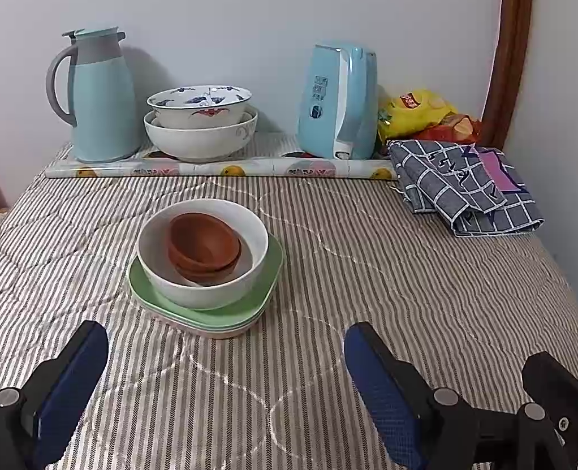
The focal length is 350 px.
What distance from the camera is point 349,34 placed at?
1.979 ft

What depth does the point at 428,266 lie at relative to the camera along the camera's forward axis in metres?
0.43

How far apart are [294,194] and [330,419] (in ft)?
1.09

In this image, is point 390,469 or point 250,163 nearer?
point 390,469

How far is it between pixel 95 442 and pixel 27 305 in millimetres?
187

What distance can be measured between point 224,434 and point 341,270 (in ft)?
0.75

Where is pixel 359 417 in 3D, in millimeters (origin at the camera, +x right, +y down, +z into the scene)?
(67, 155, 266)

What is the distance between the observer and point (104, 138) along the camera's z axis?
51.9cm

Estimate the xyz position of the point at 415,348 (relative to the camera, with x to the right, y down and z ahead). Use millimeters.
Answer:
(133, 113, 325)

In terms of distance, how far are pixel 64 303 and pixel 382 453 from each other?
0.35m

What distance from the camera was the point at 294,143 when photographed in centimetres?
66.0

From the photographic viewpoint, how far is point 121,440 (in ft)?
0.72

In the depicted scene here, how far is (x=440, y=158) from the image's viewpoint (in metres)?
0.54

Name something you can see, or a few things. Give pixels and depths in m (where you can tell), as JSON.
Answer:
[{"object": "folded checked cloth", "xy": [465, 185], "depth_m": 0.525}, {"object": "white bowl", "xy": [210, 287]}, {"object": "teal thermos jug", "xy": [100, 95], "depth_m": 0.477}, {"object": "blue kettle", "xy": [340, 100], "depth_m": 0.527}]

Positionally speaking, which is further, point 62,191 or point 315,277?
point 62,191

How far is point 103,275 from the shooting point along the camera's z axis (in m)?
0.35

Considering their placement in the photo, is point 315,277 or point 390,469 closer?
point 390,469

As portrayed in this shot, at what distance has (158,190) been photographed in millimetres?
496
